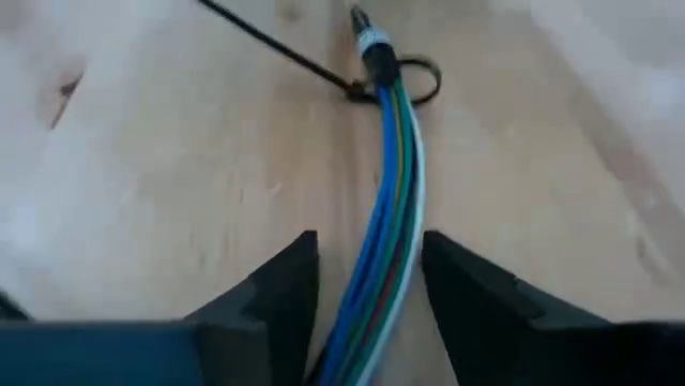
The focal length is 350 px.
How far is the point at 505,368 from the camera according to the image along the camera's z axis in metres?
0.063

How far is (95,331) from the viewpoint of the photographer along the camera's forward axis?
3.4cm

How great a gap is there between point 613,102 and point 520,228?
7.4 centimetres

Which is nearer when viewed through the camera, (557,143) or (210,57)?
(557,143)

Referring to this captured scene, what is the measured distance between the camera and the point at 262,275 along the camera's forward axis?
2.91 inches

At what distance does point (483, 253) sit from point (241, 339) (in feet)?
0.273

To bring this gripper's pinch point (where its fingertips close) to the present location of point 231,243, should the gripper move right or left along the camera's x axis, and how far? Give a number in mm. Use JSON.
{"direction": "left", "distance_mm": 46}

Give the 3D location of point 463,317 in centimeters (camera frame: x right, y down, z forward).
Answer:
(2.7, 2.8, 7.9)

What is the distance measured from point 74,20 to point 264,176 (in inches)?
5.79

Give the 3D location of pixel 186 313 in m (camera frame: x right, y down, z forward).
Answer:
(-0.045, 0.034, 0.099)

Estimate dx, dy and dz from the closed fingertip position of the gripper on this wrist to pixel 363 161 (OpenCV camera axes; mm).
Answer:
(-4, -30, 16)

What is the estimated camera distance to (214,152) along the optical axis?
12.9cm

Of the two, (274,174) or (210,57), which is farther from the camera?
(210,57)

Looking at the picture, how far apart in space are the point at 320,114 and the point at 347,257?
0.198 ft

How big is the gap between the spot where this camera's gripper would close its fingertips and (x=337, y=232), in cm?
1.4

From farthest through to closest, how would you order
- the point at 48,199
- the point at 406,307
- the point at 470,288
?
the point at 48,199
the point at 406,307
the point at 470,288

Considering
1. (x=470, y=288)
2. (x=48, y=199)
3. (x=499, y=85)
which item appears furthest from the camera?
(x=499, y=85)

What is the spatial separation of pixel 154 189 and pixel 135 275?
0.031 metres

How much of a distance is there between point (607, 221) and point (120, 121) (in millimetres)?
180

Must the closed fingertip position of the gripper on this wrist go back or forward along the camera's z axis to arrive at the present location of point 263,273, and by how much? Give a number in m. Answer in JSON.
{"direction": "back", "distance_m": 0.035}

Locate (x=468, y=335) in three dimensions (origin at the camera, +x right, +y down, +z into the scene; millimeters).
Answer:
(28, 31, 77)

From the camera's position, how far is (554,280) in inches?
3.93

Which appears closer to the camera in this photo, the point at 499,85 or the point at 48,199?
the point at 48,199

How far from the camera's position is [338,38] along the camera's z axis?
16.1 centimetres

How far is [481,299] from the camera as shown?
0.071 m

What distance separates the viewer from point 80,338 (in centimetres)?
3.4

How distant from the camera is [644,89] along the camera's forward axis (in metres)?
0.138
